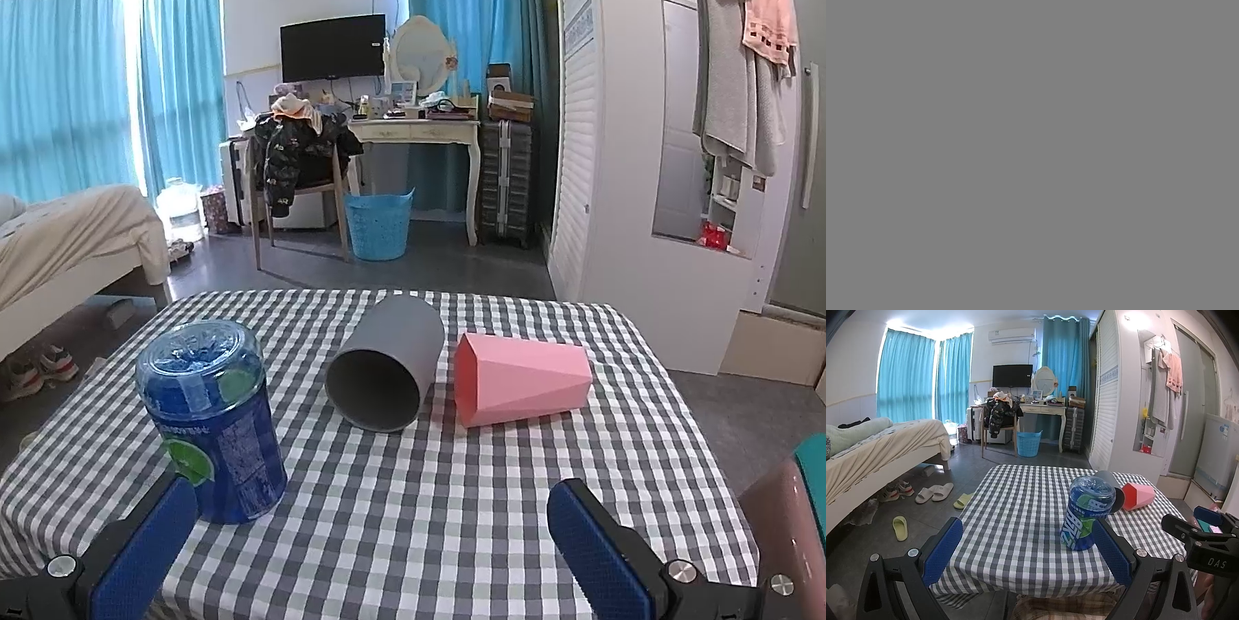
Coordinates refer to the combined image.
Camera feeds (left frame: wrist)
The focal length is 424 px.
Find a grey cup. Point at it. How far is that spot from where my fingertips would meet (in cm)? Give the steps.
Where the fingertips would meet: at (377, 471), depth: about 12.9 cm
Grey cup: at (384, 372), depth: about 34.8 cm
Forward = object depth - fingertip depth = 34.8 - 12.9 = 21.9 cm
Right of the fingertips: about 0.8 cm
Down from the fingertips: about -2.3 cm
Distance = sqrt(forward^2 + right^2 + down^2) = sqrt(21.9^2 + 0.8^2 + (-2.3)^2) = 22.0 cm
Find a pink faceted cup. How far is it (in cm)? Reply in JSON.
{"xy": [521, 378], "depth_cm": 27.8}
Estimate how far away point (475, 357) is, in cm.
27.5
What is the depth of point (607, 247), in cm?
106.8
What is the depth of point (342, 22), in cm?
210.9
